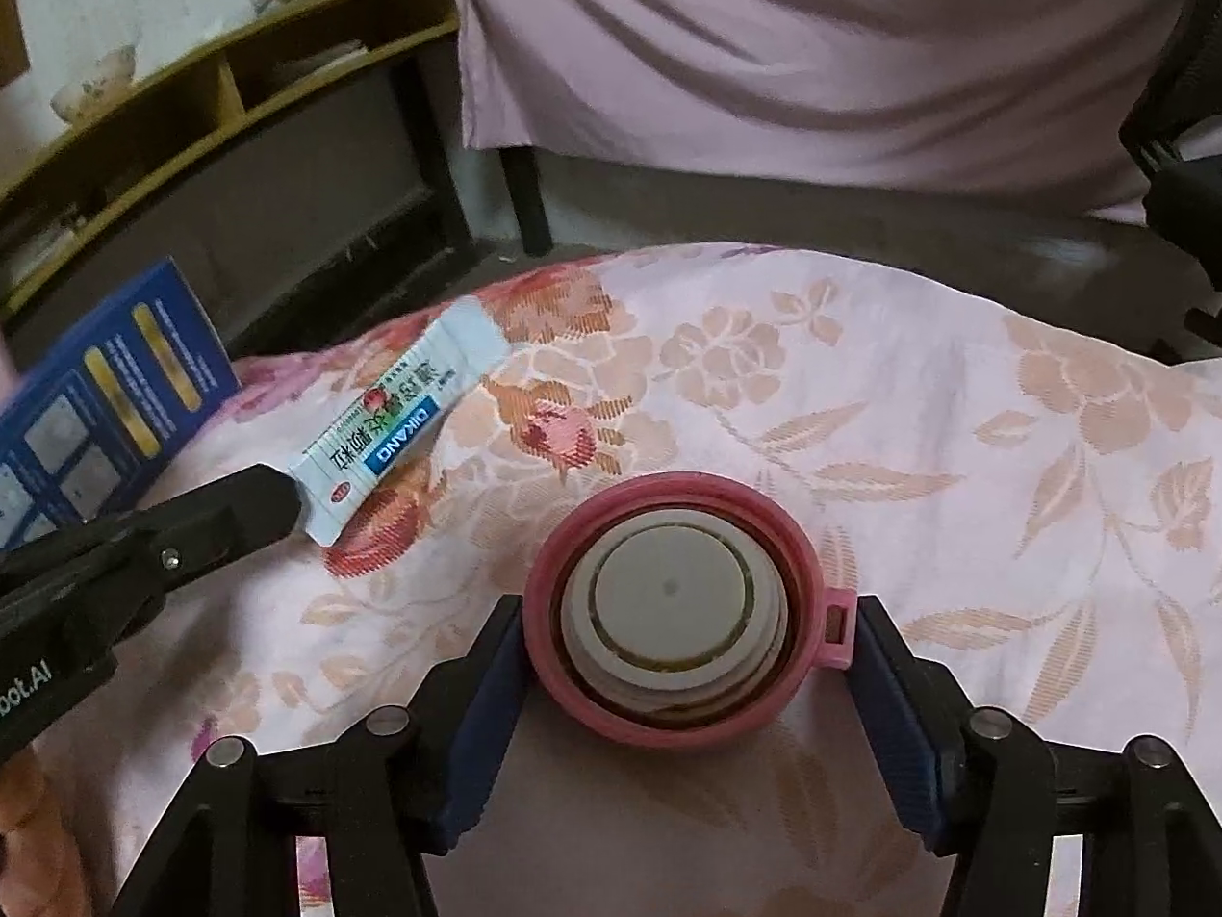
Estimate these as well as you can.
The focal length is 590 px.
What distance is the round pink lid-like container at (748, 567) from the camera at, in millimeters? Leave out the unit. 107
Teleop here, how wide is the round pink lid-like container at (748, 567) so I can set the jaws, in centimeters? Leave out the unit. 5.6
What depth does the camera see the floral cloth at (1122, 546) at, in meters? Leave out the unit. 0.106
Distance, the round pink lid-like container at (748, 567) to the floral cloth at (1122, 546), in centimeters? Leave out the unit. 8.8
